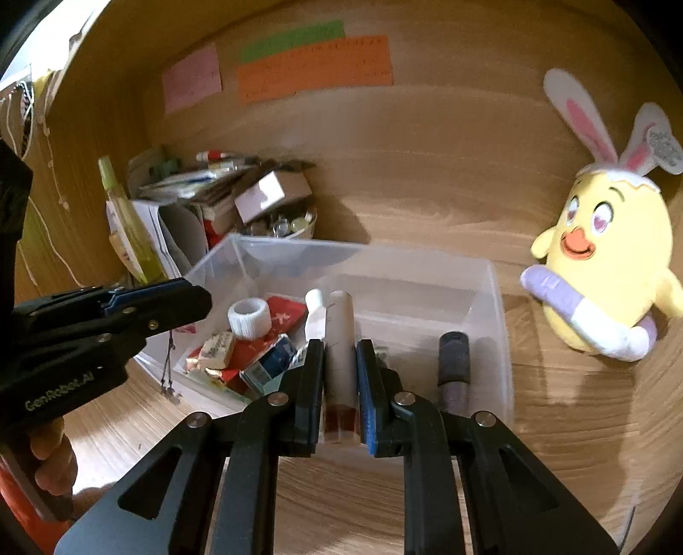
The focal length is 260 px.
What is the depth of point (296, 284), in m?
0.276
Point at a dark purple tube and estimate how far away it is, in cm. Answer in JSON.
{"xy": [453, 363], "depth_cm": 17.6}
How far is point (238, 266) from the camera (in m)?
0.280
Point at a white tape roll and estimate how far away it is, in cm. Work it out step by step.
Position in the image: (250, 318)
Edges: (229, 325), (270, 313)
Apparent size = sqrt((270 - 229)**2 + (325 - 313)**2) = 43 px
Physical size ~ 3.8 cm
Distance = focal length * physical size / apparent size = 260 * 3.8 / 43 = 23.0 cm
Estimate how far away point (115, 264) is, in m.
0.373
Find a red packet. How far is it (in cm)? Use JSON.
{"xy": [286, 316], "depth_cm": 25.8}
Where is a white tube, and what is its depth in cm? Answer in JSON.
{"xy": [339, 333], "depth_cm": 12.7}
